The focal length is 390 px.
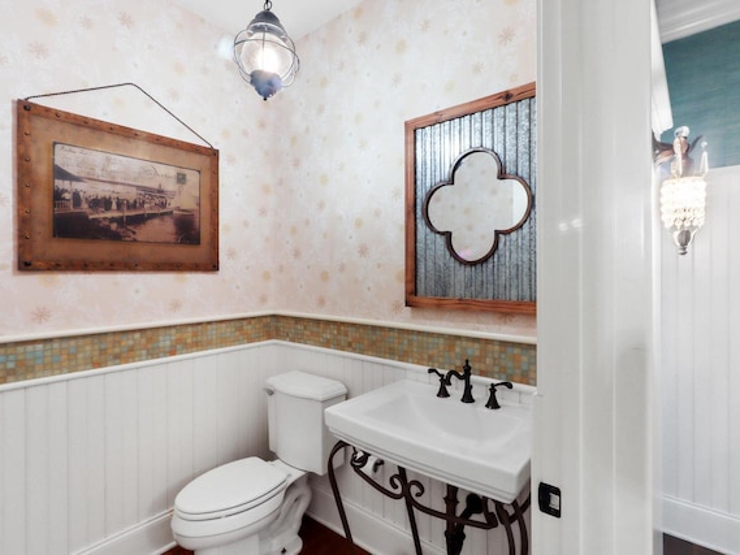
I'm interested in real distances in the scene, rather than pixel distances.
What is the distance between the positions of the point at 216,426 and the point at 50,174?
136cm

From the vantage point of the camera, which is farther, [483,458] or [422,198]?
[422,198]

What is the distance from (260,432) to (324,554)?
709 mm

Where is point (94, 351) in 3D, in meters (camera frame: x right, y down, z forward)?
(-1.17, 0.32, 1.69)

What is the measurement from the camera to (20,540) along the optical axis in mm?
1498

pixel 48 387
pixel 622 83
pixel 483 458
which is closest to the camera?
pixel 622 83

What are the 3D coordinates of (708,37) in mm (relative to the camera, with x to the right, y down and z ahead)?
(1467, -1043, 1635)

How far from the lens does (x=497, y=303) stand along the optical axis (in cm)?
145

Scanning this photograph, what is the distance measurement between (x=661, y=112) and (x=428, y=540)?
185cm

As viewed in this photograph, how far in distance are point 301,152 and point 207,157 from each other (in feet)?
1.60

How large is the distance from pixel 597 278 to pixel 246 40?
5.04 feet

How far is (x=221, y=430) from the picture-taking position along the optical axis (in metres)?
2.07

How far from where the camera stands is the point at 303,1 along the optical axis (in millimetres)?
1913

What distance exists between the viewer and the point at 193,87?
199 centimetres

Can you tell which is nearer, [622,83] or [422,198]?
[622,83]

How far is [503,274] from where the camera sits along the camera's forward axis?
1442mm

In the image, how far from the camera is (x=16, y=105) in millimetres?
1505

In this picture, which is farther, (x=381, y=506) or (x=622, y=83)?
(x=381, y=506)

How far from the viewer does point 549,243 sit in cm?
55

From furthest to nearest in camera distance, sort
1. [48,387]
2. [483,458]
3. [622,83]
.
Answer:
[48,387], [483,458], [622,83]

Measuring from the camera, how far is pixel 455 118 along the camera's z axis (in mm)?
1559

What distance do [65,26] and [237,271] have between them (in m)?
1.24

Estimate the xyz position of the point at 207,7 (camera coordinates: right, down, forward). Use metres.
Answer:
(-0.81, -1.35, 1.95)
